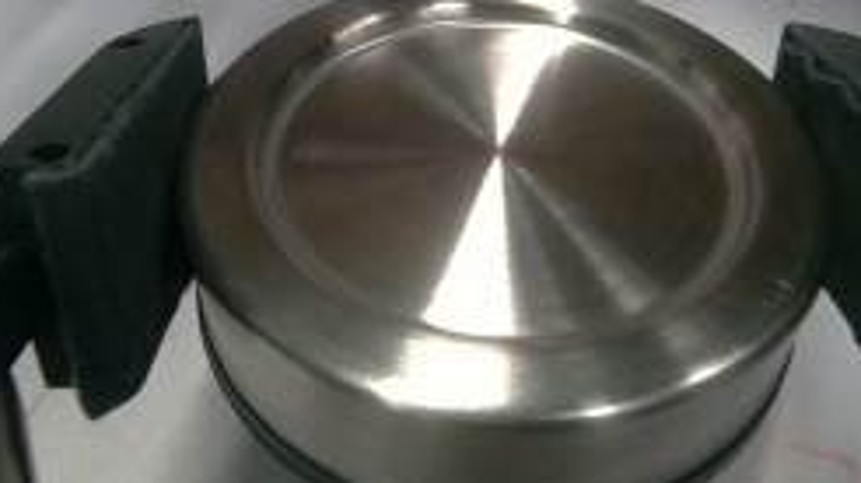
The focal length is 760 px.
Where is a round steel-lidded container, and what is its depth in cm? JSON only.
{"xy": [505, 183], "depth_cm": 8.8}
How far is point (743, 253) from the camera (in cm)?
8.0
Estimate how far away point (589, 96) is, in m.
0.098
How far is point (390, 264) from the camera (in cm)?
8.1
